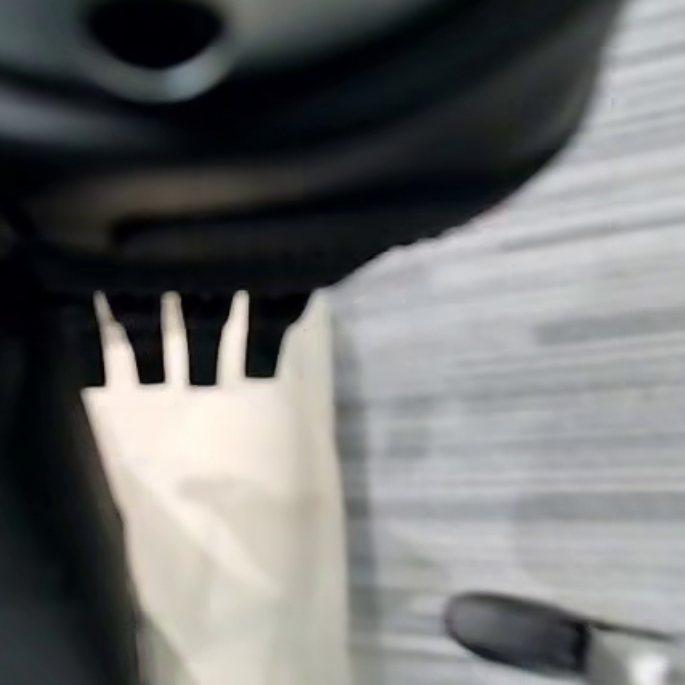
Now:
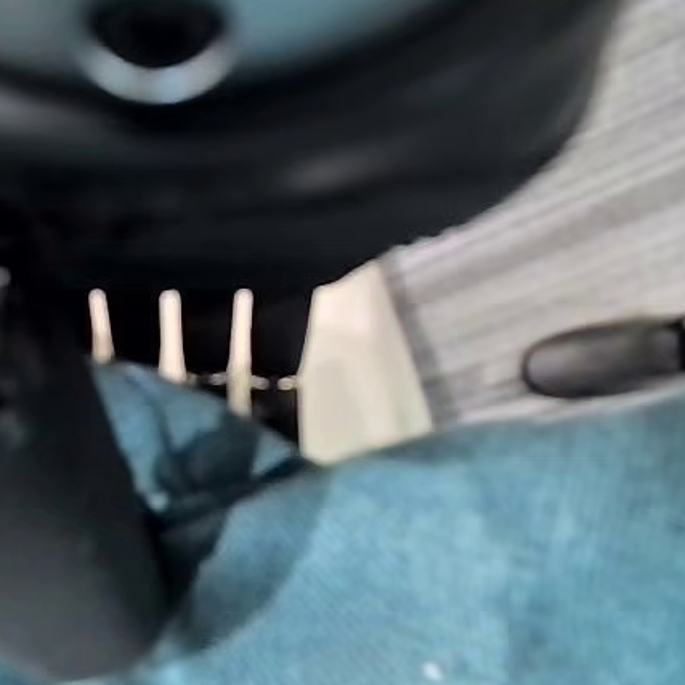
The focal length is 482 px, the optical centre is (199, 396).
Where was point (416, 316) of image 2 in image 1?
[371, 524]
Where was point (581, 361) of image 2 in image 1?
[496, 626]
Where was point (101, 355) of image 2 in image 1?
hidden
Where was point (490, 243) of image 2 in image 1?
[449, 488]
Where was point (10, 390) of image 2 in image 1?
on the gripper
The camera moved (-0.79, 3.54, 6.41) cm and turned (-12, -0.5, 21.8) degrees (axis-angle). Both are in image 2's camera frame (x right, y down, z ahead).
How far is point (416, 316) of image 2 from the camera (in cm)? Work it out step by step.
In image 1: (371, 524)
Lens distortion: small
With the camera's turn undone = (371, 524) rotated by (12, 0.5, -21.8) degrees = (388, 351)
Disparity in y = 351 - 316 = 35 px
Pixels from centre = 351 - 396 = -45 px
Depth = (focal length · move down - pixels from centre · move ahead) / disparity = (482 · 3.54 - (-45) · 6.41) / 35 = (1706.28 - (-288.45)) / 35 = 1994.73 / 35 = 57.0 cm
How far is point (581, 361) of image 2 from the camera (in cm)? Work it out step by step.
In image 1: (496, 626)
Lens distortion: small
With the camera's turn undone = (496, 626) rotated by (12, 0.5, -21.8) degrees = (530, 397)
Disparity in x = 530 - 581 = -51 px
Pixels from centre = 530 - 199 = 331 px
Depth = (focal length · move right - pixels from centre · move ahead) / disparity = (482 · (-0.79) - 331 · 6.41) / (-51) = (-380.78 - 2121.71) / (-51) = -2502.49 / (-51) = 49.1 cm
